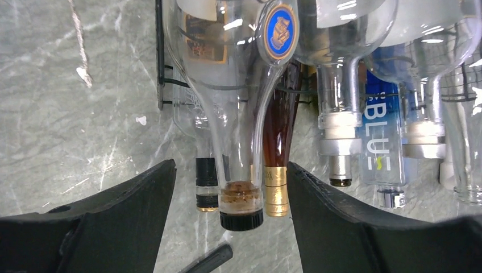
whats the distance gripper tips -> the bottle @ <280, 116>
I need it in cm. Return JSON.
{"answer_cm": 15.7}
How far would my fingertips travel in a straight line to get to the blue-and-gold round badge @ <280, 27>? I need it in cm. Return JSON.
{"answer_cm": 8.6}
